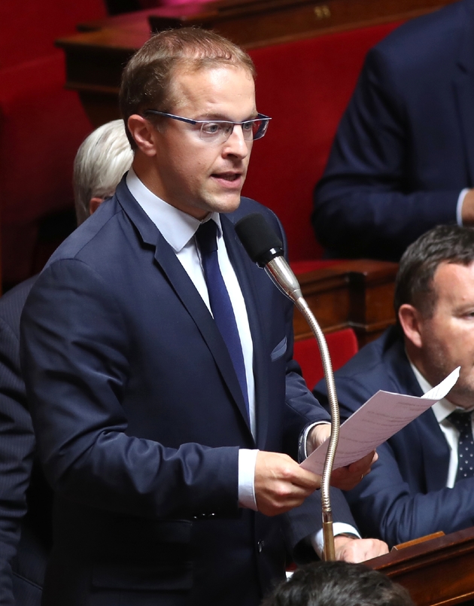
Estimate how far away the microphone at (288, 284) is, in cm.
894.1
